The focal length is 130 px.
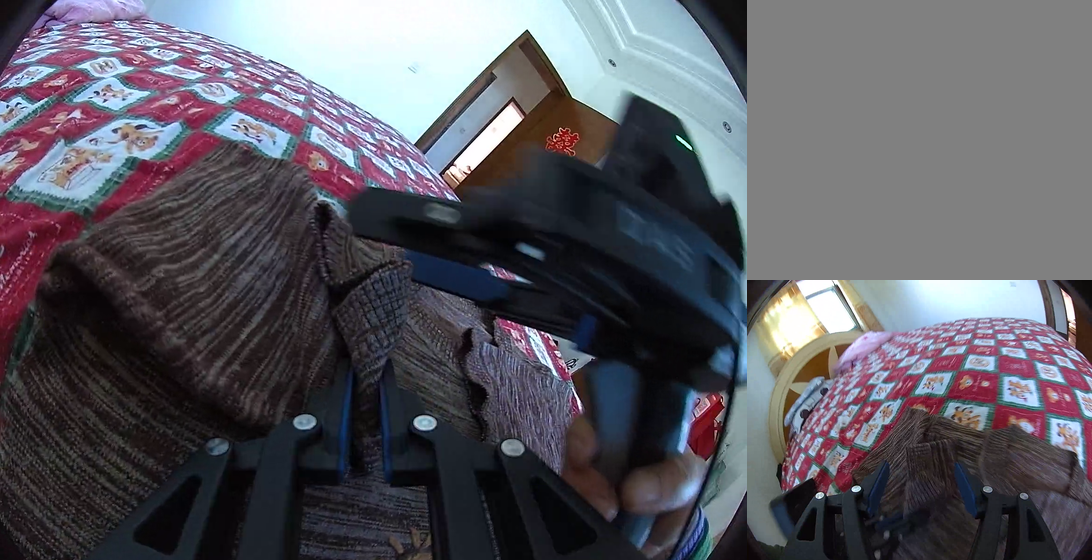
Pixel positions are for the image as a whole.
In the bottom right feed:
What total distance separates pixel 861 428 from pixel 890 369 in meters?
0.304

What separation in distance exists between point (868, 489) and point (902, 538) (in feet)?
0.330

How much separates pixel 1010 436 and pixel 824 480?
0.398m

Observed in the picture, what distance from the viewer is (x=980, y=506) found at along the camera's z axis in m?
0.059

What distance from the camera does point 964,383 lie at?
0.833 ft

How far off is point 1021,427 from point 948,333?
647 mm

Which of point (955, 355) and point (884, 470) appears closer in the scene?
point (884, 470)

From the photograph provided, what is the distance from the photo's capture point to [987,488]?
68 millimetres

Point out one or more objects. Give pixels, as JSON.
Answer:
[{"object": "headboard", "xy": [801, 370]}]

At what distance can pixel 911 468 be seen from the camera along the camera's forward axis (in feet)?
0.534

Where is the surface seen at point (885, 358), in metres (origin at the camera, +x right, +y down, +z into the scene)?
(-0.197, -0.387, 0.643)

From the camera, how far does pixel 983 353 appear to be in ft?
1.002

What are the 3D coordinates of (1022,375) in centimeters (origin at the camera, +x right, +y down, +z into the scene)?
(22.1, -11.6, 20.8)

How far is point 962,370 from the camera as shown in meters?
0.284

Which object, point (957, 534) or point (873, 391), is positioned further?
point (873, 391)

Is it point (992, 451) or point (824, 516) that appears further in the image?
point (992, 451)

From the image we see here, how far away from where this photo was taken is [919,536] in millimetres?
117

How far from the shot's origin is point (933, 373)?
0.322 m
